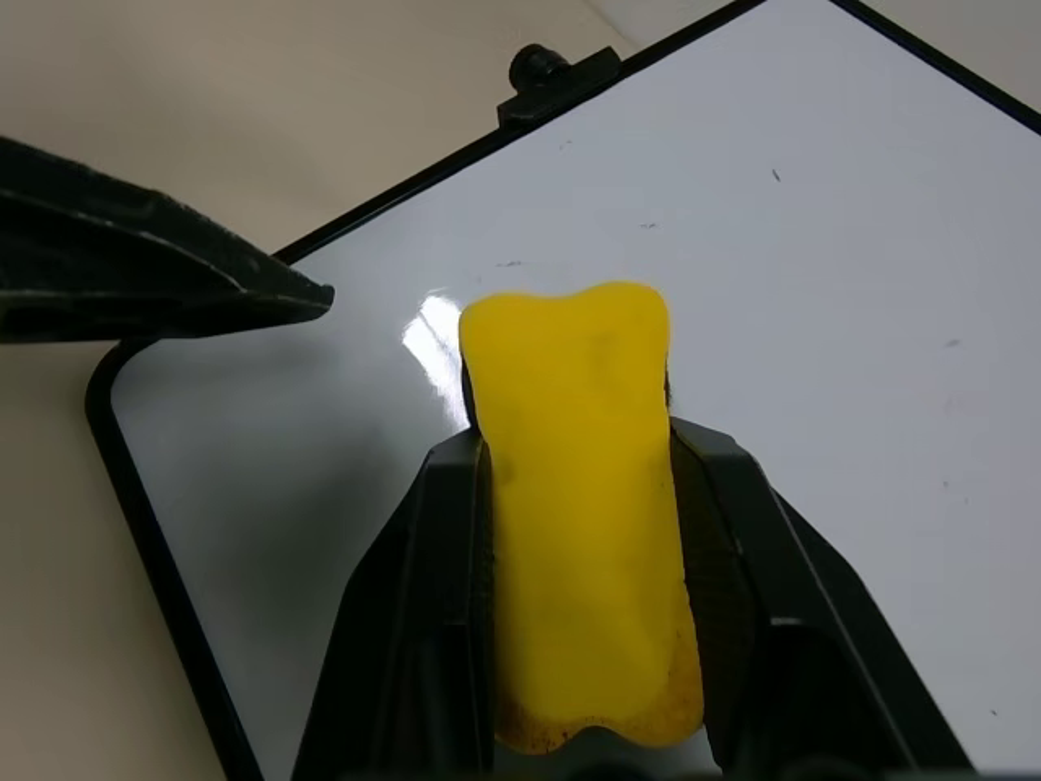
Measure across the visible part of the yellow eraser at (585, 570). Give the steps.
True size: about 6.2 cm
Opposite edges: (561, 297), (600, 724)
Size in the image = sqrt((600 - 561)^2 + (724 - 297)^2) = 429 px
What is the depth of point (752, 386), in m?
0.12
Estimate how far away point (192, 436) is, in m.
0.11
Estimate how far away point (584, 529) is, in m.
0.09
